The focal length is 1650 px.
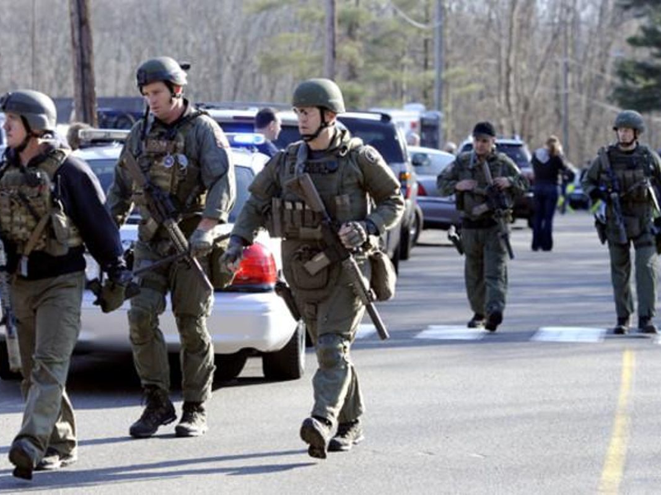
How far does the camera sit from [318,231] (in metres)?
8.32

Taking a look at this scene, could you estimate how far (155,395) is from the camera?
8.84m

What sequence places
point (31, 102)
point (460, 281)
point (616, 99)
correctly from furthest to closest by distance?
point (616, 99)
point (460, 281)
point (31, 102)

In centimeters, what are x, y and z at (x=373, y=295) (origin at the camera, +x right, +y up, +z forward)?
(22, -25, 850)

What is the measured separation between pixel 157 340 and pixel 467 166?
571 cm

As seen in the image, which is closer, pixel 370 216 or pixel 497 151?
pixel 370 216

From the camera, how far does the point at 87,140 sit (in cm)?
1368

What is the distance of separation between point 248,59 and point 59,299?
233 ft

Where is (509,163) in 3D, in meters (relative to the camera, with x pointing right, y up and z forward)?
(1.52, 0.72, 13.98)

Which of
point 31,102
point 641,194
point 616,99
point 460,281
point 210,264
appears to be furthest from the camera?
point 616,99

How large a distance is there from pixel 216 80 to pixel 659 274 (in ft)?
181

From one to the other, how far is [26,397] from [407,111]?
4185cm

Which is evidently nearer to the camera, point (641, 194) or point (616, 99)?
point (641, 194)

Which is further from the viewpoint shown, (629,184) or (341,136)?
(629,184)

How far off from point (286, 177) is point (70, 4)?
1248 cm

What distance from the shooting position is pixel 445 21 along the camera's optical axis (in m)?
76.9

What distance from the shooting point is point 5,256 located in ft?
25.2

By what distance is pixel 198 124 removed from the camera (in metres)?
8.78

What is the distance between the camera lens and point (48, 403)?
24.8 ft

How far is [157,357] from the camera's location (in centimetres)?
884

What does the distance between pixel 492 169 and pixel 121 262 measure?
6.62m

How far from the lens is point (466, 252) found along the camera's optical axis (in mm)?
14080

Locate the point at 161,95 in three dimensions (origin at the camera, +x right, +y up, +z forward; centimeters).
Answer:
(-89, 80, 866)
